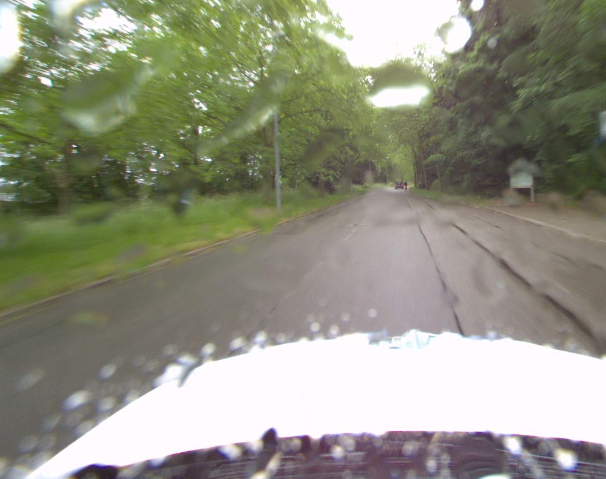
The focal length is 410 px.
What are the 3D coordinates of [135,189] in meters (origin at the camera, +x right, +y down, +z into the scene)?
(-15.66, -5.14, 44.90)

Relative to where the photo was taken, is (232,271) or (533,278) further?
(232,271)

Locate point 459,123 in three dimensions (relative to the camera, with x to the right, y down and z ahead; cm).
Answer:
(977, -704, 2369)

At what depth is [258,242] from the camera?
12104 millimetres

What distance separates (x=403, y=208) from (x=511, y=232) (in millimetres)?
12891

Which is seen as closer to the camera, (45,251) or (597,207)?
(45,251)

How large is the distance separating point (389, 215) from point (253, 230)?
6.85 meters

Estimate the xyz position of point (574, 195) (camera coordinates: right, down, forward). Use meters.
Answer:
(11.48, -1.69, 15.30)

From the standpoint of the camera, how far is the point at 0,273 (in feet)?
26.5

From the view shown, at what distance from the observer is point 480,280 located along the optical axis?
6.01 m

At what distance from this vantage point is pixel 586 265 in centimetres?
624

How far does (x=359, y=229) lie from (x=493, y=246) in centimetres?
530

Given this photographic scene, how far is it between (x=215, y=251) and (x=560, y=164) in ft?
48.1

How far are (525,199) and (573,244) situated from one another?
14351 mm

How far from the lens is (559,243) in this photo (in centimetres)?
859

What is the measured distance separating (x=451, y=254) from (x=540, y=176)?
14.3m

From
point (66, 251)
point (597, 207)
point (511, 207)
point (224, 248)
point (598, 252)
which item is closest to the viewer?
point (598, 252)

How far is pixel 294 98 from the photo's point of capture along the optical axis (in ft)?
85.3

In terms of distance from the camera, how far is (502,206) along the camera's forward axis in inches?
767

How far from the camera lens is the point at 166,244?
11173mm

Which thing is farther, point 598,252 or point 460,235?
point 460,235

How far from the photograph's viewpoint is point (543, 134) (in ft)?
48.9

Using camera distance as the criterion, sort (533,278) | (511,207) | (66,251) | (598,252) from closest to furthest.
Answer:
(533,278), (598,252), (66,251), (511,207)
